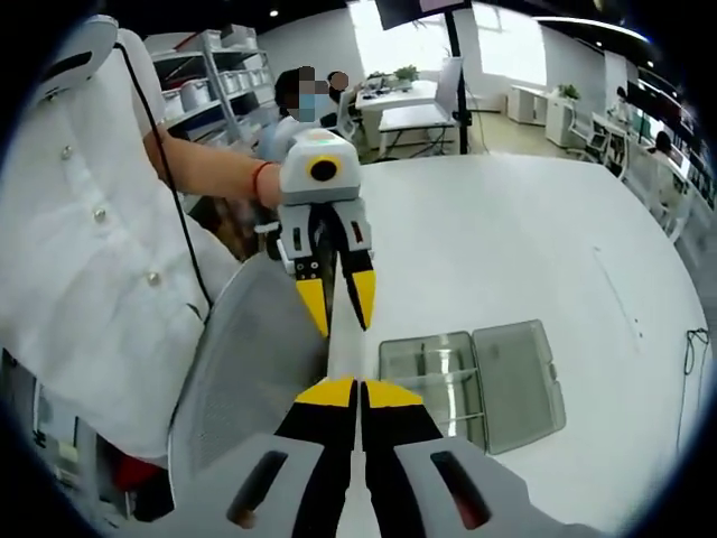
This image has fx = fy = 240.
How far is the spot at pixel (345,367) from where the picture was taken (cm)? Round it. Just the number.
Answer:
32
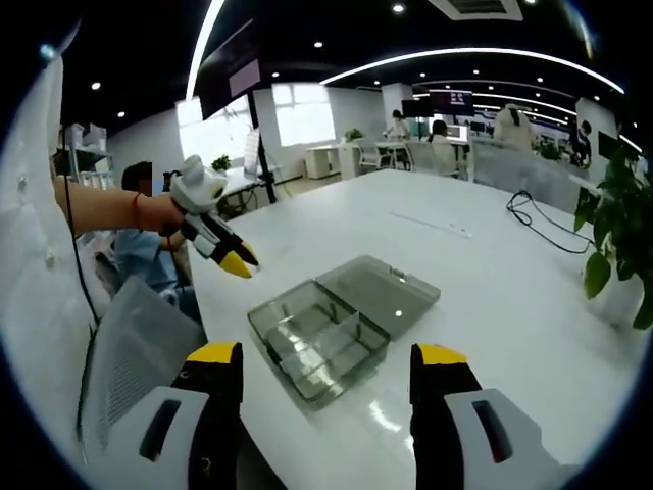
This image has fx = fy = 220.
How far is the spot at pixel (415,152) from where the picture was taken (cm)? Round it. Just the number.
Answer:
200
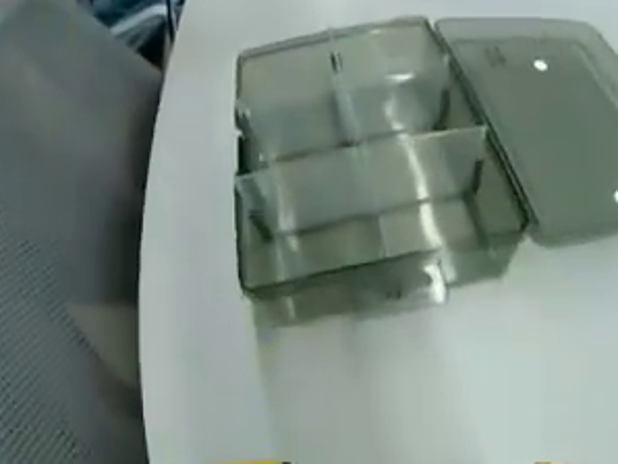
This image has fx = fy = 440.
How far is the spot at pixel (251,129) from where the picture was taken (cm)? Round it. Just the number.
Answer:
22
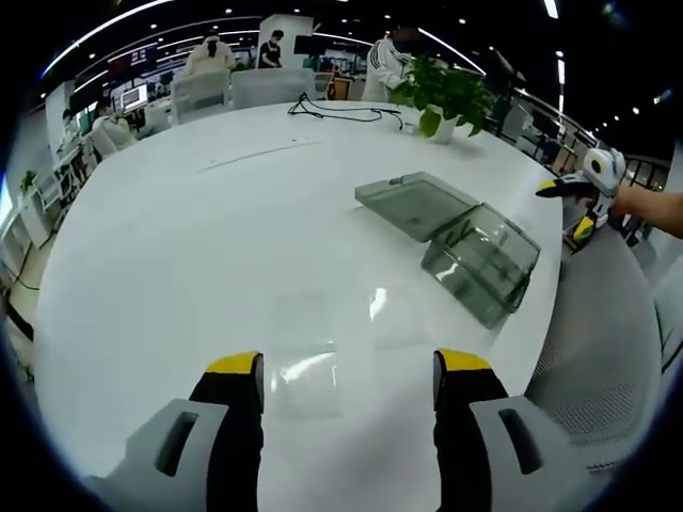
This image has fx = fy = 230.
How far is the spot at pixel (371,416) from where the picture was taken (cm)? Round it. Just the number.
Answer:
13
